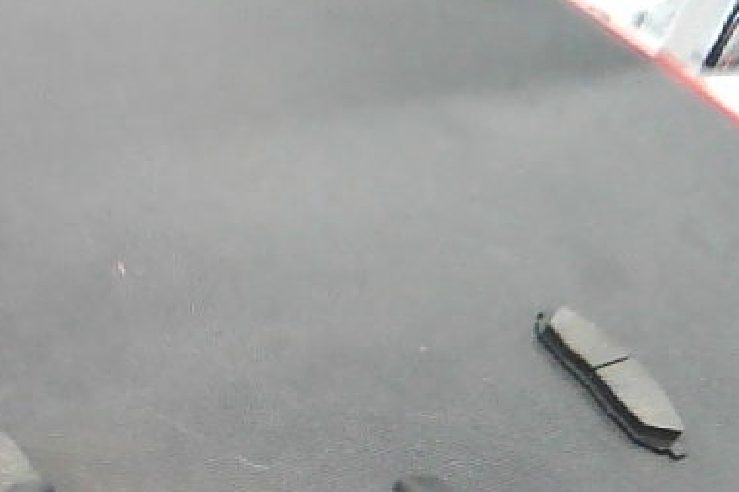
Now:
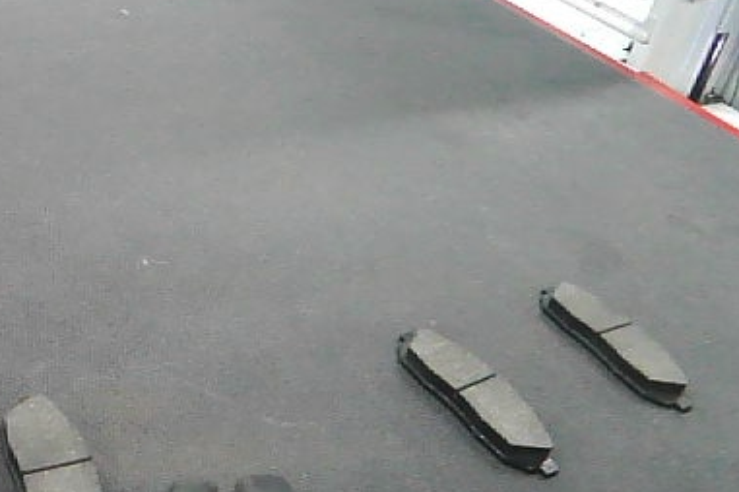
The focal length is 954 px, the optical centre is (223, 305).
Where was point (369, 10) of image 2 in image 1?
out of view
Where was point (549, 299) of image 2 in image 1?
[546, 325]
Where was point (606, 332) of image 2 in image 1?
[602, 367]
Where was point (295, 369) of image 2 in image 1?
[275, 400]
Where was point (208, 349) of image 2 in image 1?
[184, 375]
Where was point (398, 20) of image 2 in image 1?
out of view
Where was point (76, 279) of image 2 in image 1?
[48, 288]
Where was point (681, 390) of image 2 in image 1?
[676, 436]
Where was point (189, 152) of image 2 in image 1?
[177, 136]
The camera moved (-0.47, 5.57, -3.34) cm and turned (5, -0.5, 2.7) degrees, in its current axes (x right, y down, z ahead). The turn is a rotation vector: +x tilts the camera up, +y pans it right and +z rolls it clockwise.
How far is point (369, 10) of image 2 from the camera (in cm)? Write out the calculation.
Match in image 1: out of view, so can't triangulate
Depth by eye ~ 101.8 cm
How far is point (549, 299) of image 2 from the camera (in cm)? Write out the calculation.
Match in image 1: (546, 325)
Lens distortion: small
Without the rotation = (546, 325) rotated by (-5, 0.5, -2.7) degrees = (560, 393)
Disparity in y = 393 - 299 = 94 px
Pixels from centre = 393 - 305 = 88 px
Depth = (focal length * move down - pixels from centre * move ahead) / disparity = (954 * 5.57 - 88 * (-3.34)) / 94 = (5313.78 - (-293.92)) / 94 = 5607.7 / 94 = 59.7 cm
